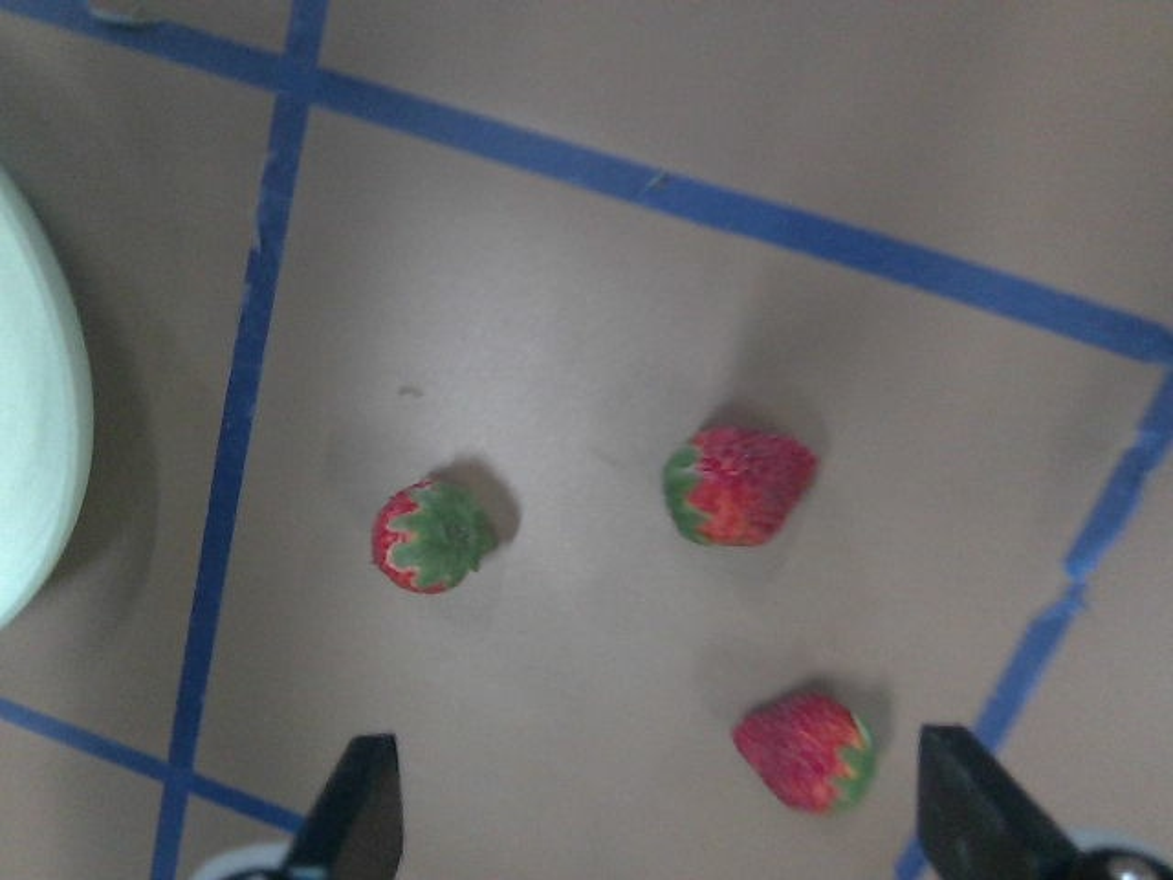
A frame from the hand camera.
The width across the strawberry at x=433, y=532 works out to three centimetres.
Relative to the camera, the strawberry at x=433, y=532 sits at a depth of twenty-three centimetres.
